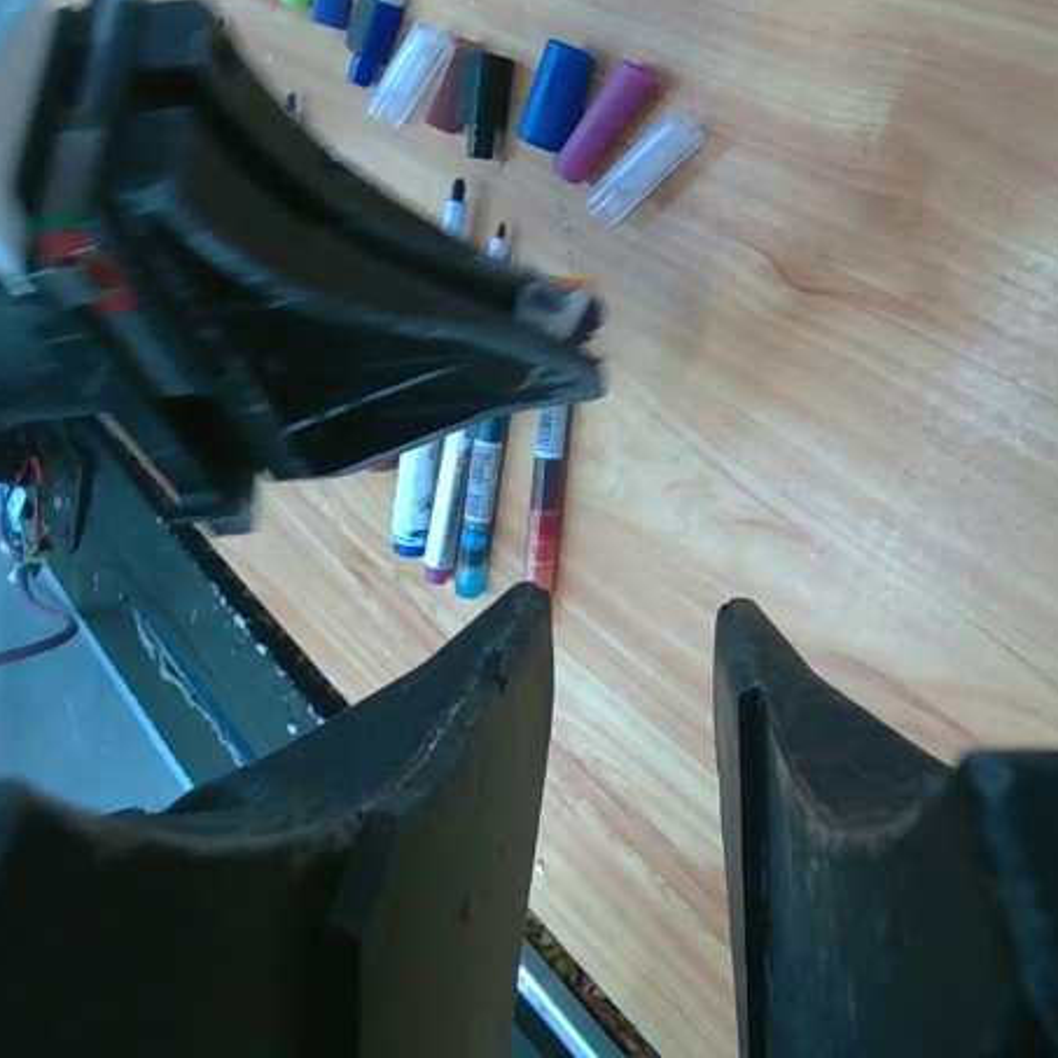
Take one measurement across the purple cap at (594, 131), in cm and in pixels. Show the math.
Physical size ≈ 4.2 cm
Edges: (560, 177), (644, 68)
Apparent size = √((644 − 560)² + (177 − 68)²) = 138 px
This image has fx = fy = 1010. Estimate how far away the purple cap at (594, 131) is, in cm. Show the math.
Depth = focal length × physical size ÷ apparent size = 1010 × 4.2 ÷ 138 = 30.7 cm
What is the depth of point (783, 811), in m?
0.074
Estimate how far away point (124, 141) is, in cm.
17.4
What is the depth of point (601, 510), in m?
0.325
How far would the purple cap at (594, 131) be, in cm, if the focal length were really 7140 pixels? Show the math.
Depth = focal length × physical size ÷ apparent size = 7140 × 4.2 ÷ 138 = 217.3 cm
